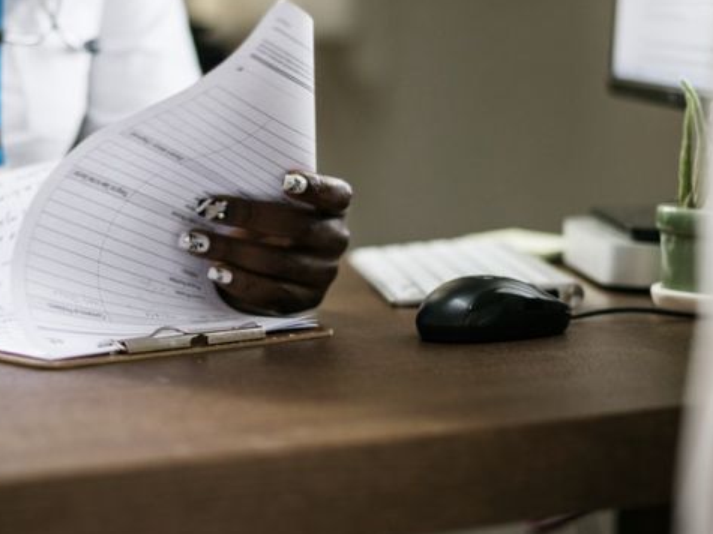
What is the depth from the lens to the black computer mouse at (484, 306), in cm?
83.2
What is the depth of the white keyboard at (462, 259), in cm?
104.5
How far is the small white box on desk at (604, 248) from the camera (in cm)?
99.8
